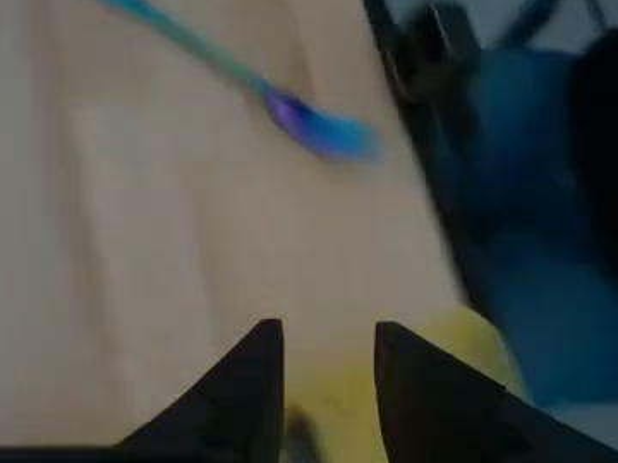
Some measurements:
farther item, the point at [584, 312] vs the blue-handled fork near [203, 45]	the point at [584, 312]
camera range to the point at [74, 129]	26.3 cm
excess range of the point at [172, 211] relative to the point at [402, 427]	18.1 cm
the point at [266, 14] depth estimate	34.0 cm
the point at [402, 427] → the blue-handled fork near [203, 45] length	27.0 cm
